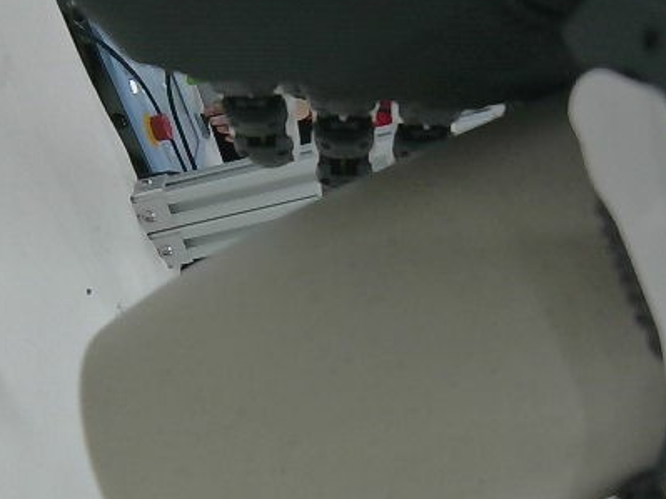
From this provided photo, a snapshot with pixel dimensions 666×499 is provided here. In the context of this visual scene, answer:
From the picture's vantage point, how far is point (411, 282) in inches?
4.29

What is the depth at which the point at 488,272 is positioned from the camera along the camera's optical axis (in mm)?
105

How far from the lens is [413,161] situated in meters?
0.124

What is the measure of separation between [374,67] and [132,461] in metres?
0.074

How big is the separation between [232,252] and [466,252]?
0.147 feet

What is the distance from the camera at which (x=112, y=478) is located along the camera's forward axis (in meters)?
0.127

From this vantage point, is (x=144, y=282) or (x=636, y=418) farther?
(x=144, y=282)

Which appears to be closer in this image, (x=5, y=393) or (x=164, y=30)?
(x=164, y=30)

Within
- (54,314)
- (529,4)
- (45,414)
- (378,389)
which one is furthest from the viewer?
(54,314)

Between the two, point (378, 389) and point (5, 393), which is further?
point (5, 393)

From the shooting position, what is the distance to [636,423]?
0.101 m

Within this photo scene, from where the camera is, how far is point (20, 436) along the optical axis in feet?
1.228

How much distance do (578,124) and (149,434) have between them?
0.081m

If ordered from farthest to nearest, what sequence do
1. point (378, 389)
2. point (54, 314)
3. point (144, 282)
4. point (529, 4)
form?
point (144, 282) → point (54, 314) → point (378, 389) → point (529, 4)

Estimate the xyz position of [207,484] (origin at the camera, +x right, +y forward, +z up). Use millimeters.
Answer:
(-20, 119, -37)

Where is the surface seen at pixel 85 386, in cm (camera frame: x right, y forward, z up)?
(-4.3, 13.3, -2.4)

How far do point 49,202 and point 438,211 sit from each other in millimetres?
398

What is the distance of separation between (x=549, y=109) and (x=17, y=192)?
37.7cm

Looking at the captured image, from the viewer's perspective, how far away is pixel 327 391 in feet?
0.362

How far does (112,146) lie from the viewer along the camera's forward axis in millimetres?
600

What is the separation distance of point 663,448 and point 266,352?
5.6 centimetres

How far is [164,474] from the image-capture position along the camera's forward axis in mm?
122

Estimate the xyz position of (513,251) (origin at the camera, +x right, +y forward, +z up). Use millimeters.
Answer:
(25, 105, 0)
